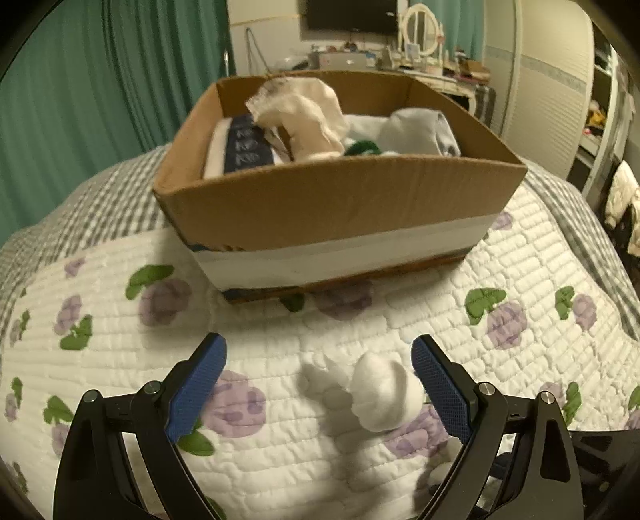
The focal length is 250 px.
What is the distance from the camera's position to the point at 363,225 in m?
0.121

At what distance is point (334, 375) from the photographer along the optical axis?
5.83 inches

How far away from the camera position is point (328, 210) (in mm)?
108

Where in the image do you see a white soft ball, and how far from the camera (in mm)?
(381, 393), 102 mm

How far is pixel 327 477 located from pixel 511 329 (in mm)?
178

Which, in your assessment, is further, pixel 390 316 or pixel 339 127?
pixel 390 316

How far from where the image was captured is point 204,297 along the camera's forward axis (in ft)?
0.569

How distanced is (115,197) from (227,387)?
0.308 m

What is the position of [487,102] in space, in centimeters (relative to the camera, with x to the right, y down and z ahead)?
(149.5, -146.2, 140.1)

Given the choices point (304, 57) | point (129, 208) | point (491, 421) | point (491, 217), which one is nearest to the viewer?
point (491, 421)

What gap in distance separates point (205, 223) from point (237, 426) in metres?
0.117

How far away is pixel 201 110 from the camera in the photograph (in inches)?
5.47

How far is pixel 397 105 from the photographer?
230 millimetres

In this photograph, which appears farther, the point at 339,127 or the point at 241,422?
the point at 339,127

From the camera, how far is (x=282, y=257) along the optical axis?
0.128 meters

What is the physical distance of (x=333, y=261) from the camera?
5.59 inches

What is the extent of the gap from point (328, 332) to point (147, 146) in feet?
7.257

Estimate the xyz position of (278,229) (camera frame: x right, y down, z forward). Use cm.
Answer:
(-1.8, -1.8, 11.0)
